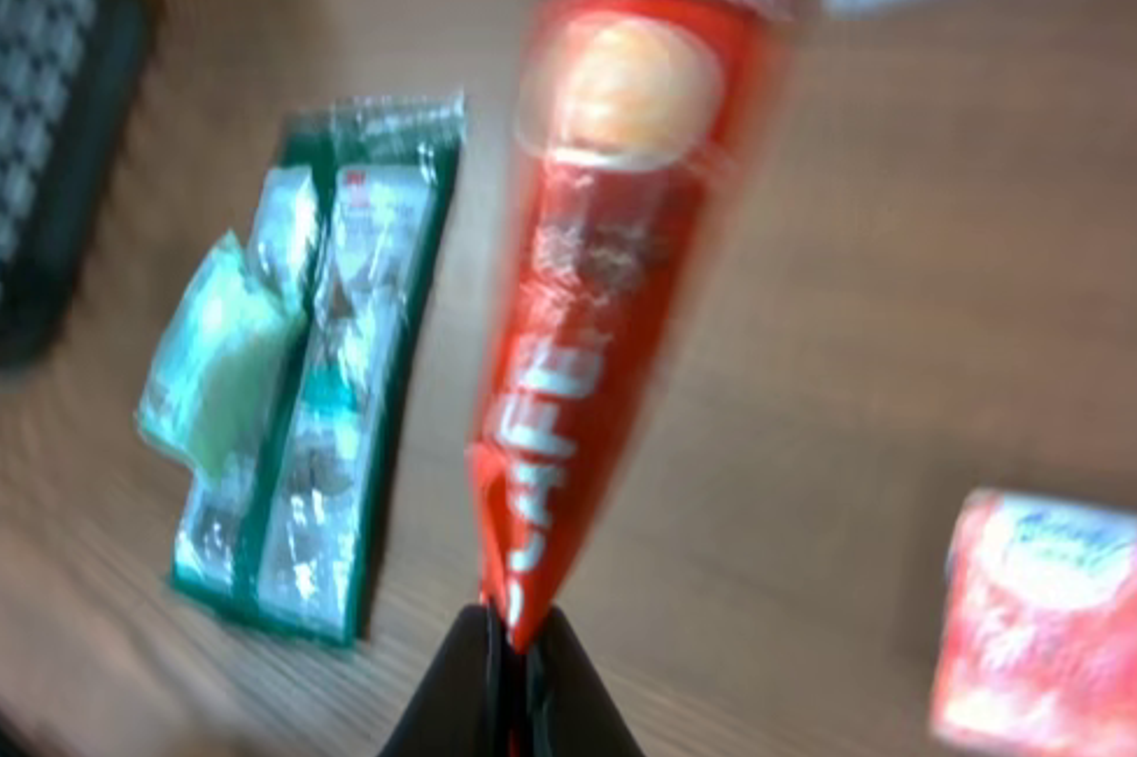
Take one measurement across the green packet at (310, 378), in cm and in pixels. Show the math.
Physical size ≈ 29.5 cm
Endpoints: (258, 627), (370, 101)
Size in the image = sqrt((370 - 258)^2 + (627 - 101)^2) = 538 px
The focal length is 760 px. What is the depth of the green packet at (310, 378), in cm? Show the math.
Distance from the camera = focal length * physical size / size in the image = 760 * 29.5 / 538 = 41.7 cm
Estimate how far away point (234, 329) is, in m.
0.389
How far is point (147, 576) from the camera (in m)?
0.461
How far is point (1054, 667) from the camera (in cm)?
21.2
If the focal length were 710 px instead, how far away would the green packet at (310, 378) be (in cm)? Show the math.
Distance from the camera = focal length * physical size / size in the image = 710 * 29.5 / 538 = 38.9 cm
